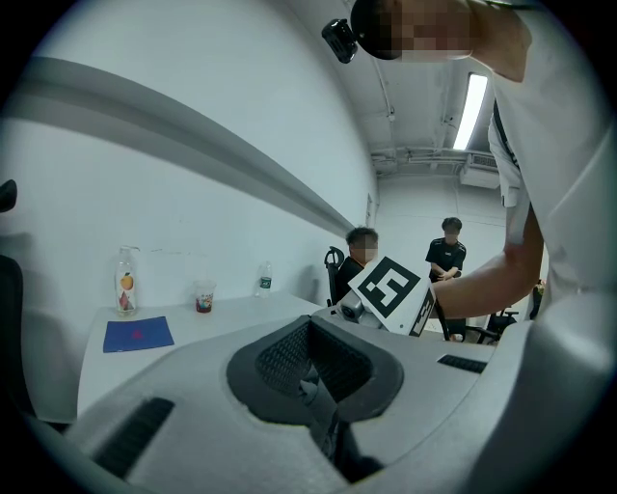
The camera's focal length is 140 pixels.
distance camera to the spot at (274, 175) ... 0.790 m
range to the spot at (388, 178) ... 2.768 m
3D distance between the spot at (276, 243) and the spot at (388, 178) ... 3.081 m
the spot at (276, 243) range from camera ... 0.945 m
the spot at (313, 199) depth estimate ... 1.103 m
distance from the spot at (313, 199) to the spot at (352, 302) ... 1.046 m
the spot at (352, 302) camera depth ... 0.154 m
greater camera distance (the spot at (433, 193), the spot at (183, 232)) ... The spot at (433, 193)
